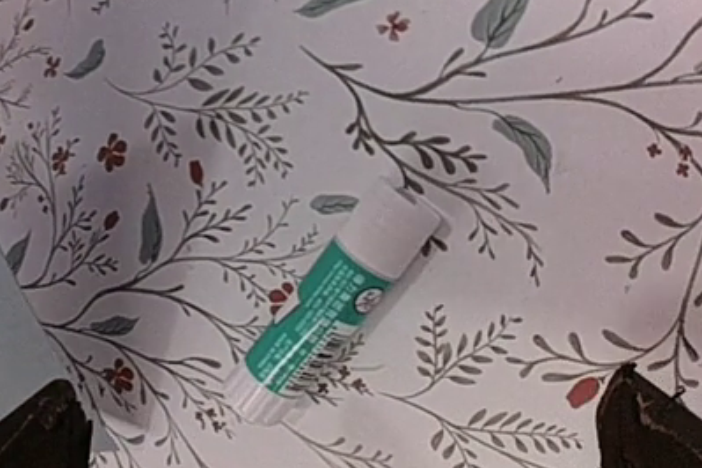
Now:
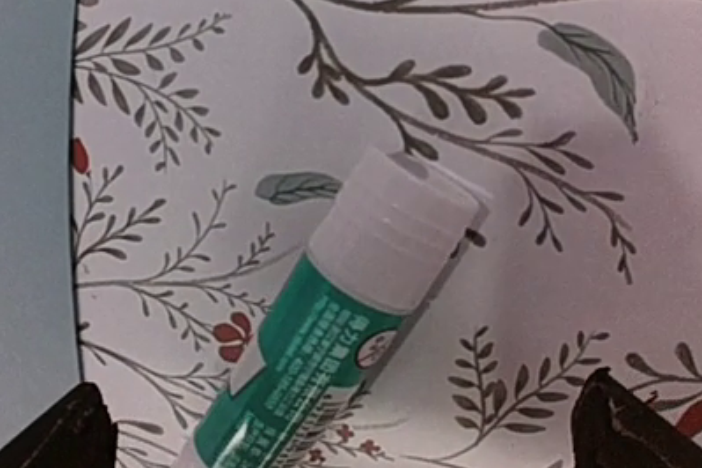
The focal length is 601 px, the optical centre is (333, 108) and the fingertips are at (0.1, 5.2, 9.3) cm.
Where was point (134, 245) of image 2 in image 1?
[225, 234]
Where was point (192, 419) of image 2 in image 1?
[243, 355]
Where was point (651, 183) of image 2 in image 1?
[557, 221]
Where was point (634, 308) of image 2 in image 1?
[540, 304]
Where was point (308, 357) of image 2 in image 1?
[325, 298]
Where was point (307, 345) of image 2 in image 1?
[325, 291]
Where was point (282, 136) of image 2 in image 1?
[331, 171]
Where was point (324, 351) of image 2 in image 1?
[335, 295]
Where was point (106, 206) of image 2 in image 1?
[210, 207]
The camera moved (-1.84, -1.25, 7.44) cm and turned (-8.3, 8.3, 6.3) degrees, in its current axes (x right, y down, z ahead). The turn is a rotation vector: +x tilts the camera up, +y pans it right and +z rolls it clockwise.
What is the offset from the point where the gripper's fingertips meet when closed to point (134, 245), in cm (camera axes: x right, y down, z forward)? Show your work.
Same point in image 1: (225, 234)
Lens distortion: small
Corrected for the turn = (225, 234) rotated by (8.3, -8.3, -6.3) degrees = (146, 164)
Parallax in y = 164 − 245 = -81 px
Pixels from centre = 164 − 108 = 56 px
Depth = (focal length × move down − pixels from centre × move ahead) / parallax = (601 × (-1.25) − 56 × 7.44) / (-81) = (-751.25 − 416.64) / (-81) = -1167.89 / (-81) = 14.4 cm
Right of the camera ≈ -5.0 cm
Down from the camera ≈ 3.5 cm
From the fingertips = (right, down, depth) − fingertips = (-5.0, 3.5, 14.4) − (0.1, 5.2, 9.3) = (-5.1, -1.7, 5.1) cm
Between the fingers? no
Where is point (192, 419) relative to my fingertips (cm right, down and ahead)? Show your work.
Same point in image 1: (243, 355)
Lens distortion: too large to triangulate
Estimated depth ≈ 13.2 cm
Right of the camera ≈ -3.5 cm
Down from the camera ≈ 7.7 cm
From the fingertips = (right, down, depth) − fingertips = (-3.5, 7.7, 13.2) − (0.1, 5.2, 9.3) = (-3.6, 2.5, 3.9) cm
Between the fingers? no
